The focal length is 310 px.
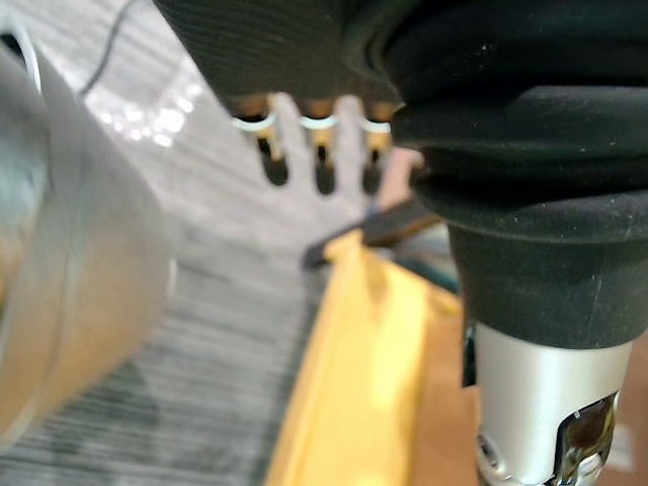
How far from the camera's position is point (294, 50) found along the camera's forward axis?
7.7 centimetres

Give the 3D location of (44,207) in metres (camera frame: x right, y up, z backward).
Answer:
(-0.105, 0.016, -0.108)

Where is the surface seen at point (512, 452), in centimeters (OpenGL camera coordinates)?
(4.6, -5.2, -7.9)

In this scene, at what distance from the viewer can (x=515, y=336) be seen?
69 millimetres

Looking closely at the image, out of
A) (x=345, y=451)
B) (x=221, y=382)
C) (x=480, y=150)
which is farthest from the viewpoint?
(x=221, y=382)

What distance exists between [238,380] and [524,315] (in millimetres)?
505

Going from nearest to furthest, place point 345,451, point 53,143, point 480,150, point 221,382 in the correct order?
point 480,150 < point 53,143 < point 345,451 < point 221,382

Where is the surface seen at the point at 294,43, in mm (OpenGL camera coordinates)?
(-10, 51, -74)

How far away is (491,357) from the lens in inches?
2.97

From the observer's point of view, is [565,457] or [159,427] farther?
[159,427]

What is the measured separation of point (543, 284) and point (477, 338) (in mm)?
23

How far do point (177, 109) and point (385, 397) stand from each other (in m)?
0.559

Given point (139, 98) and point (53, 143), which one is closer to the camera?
point (53, 143)

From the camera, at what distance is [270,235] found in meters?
0.564

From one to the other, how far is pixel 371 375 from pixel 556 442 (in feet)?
1.108

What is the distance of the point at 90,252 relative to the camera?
14.0 cm

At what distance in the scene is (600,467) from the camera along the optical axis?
0.253 feet

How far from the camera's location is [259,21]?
2.67 inches

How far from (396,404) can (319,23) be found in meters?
0.423

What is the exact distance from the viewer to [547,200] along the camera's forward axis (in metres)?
0.054

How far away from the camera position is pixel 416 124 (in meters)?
0.064

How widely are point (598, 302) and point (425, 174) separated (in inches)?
1.70

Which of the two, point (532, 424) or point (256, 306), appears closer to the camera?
point (532, 424)
